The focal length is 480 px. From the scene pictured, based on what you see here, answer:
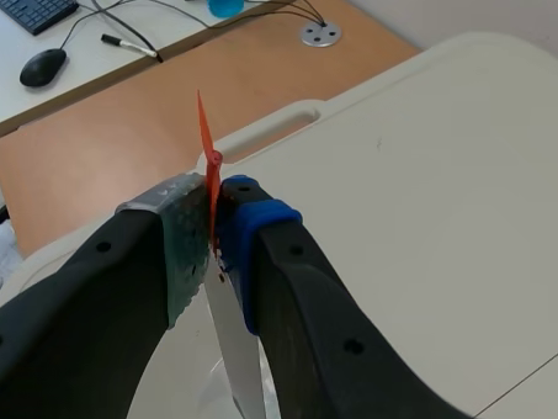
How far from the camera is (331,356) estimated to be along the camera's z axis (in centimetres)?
6.5

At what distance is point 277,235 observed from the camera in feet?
0.32

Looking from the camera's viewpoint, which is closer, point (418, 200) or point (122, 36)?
point (418, 200)

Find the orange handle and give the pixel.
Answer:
(212, 175)

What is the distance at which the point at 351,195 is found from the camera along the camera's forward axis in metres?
0.39

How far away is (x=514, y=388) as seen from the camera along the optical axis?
0.994 ft

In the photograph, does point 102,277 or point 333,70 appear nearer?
point 102,277

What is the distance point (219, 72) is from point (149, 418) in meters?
0.65

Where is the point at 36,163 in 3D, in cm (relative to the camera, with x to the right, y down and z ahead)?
(-39.2, -7.4, 75.7)

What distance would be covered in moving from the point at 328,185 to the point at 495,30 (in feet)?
1.45

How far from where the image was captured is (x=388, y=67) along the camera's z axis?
31.92 inches

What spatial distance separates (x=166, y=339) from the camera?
33.9 centimetres

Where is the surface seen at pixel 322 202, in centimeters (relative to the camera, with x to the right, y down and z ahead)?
(3.4, -0.6, 39.3)

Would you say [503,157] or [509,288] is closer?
[509,288]

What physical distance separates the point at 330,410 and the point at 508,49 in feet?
1.65

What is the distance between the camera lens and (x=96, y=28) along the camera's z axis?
93.8 centimetres

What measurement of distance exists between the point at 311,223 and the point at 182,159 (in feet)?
1.31

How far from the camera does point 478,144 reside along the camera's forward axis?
16.21 inches
